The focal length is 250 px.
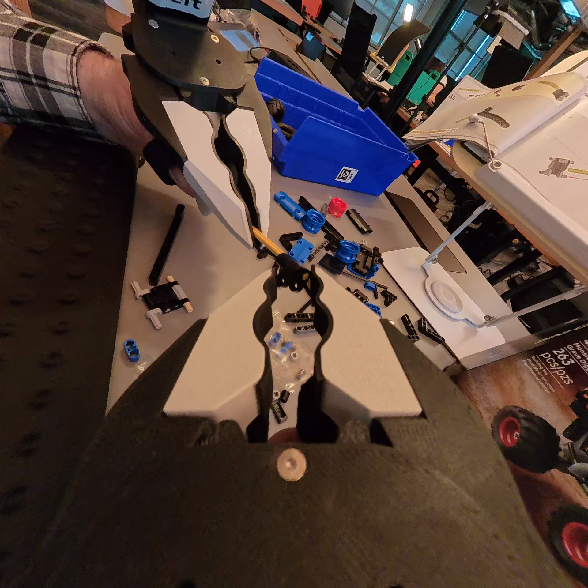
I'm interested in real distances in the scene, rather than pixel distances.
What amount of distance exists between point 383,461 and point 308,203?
0.396 meters

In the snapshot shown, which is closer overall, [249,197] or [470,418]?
[470,418]

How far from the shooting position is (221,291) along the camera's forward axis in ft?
0.806

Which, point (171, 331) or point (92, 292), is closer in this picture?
point (92, 292)

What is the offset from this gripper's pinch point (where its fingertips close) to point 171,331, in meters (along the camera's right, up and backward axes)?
(-0.101, -0.045, -0.050)

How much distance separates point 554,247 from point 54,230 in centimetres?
48.0

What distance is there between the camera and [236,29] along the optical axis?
2.144 feet

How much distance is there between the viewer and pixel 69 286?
171mm

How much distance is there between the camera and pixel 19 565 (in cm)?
10.2

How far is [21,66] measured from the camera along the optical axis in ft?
0.628

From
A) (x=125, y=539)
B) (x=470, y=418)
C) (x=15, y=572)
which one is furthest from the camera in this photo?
(x=15, y=572)

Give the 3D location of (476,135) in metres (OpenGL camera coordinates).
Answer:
(0.230, 0.201, -0.312)

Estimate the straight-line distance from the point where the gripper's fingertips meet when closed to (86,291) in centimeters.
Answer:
15.0

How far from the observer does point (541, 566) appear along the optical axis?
4.1 cm

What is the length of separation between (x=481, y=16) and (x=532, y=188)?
2.284 meters

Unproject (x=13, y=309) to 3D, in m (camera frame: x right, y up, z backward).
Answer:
(-0.171, -0.009, -0.150)

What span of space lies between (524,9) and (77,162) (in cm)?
784.6

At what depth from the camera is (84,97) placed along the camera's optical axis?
0.672 feet

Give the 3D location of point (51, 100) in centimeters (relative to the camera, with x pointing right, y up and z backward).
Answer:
(-20.3, 16.2, -20.7)

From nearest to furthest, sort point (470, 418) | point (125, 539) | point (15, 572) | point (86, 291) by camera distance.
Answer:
point (125, 539)
point (470, 418)
point (15, 572)
point (86, 291)

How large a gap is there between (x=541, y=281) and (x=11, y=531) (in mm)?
1599

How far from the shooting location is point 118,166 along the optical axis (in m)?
0.258

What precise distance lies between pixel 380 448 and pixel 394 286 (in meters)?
0.362

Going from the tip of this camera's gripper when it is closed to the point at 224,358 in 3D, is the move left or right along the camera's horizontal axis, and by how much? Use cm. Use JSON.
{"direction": "left", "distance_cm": 2.2}

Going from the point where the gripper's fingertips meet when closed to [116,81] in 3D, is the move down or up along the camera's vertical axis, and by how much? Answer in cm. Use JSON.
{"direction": "up", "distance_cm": 14.8}

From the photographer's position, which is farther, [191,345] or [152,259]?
[152,259]

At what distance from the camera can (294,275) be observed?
129 mm
